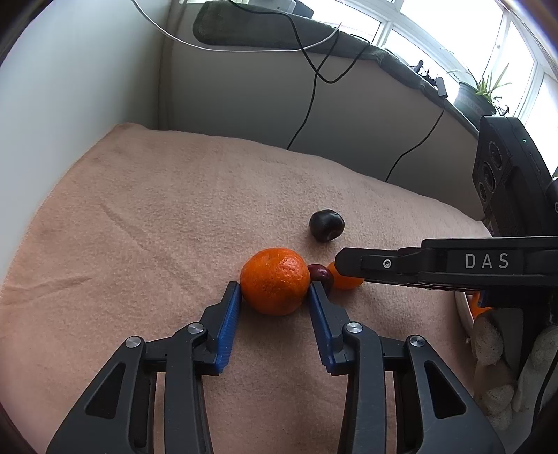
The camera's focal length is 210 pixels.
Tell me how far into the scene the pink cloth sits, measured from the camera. 0.145m.
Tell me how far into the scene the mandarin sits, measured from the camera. 0.109m.
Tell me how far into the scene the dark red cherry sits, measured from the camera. 0.135m.
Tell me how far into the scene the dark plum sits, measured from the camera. 0.163m.
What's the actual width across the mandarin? 0.040m.
